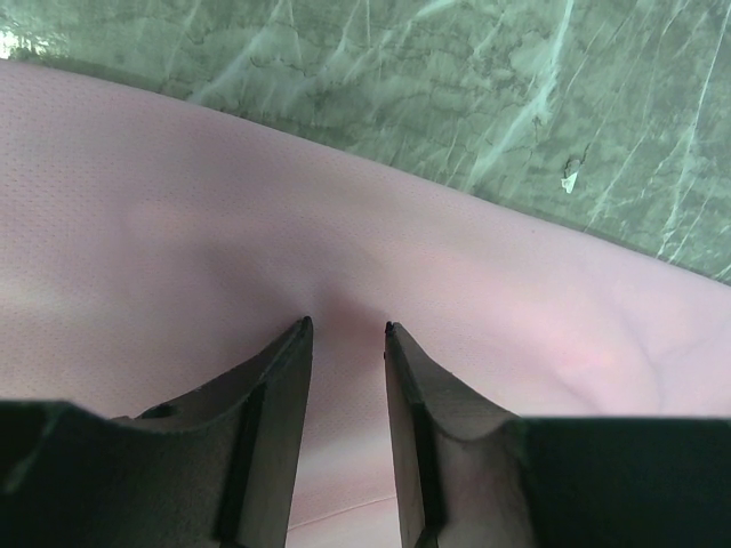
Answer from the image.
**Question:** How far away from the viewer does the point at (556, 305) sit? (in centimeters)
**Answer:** 20.8 cm.

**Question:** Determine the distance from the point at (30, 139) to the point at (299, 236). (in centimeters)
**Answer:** 7.1 cm.

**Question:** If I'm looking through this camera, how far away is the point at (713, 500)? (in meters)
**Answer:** 0.030 m.

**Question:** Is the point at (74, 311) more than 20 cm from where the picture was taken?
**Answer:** No.

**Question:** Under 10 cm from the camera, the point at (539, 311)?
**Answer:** No.

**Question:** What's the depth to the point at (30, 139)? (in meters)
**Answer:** 0.102 m.

